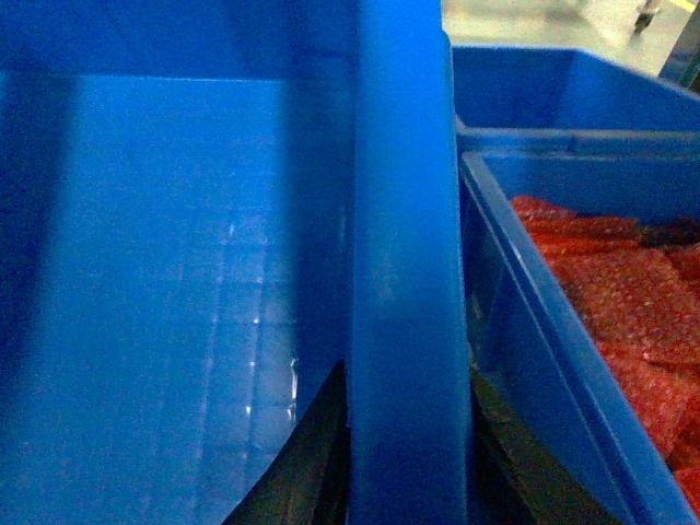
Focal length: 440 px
**Question:** Is the spot at (426, 315) less than 20 cm away from where the picture was taken?
Options: Yes | No
**Answer:** Yes

**Question:** I need to know if the spot at (426, 498) is closer than 8 cm to the camera.
Options: No | Yes
**Answer:** Yes

**Question:** Estimate the real-world distance between the spot at (98, 403) and the spot at (426, 498).
Options: 11.8 cm | 20.4 cm
**Answer:** 20.4 cm

**Question:** Which sits closer to the camera, the spot at (359, 118) or the spot at (98, 403), in this frame?
Options: the spot at (359, 118) | the spot at (98, 403)
**Answer:** the spot at (359, 118)

**Question:** In terms of depth, which comes first from the camera: the spot at (308, 377) or the spot at (482, 170)?
Options: the spot at (308, 377) | the spot at (482, 170)
**Answer:** the spot at (308, 377)

**Question:** Depth of the spot at (170, 255) from the viewer?
Options: 36.9 cm | 24.0 cm | 15.6 cm
**Answer:** 24.0 cm

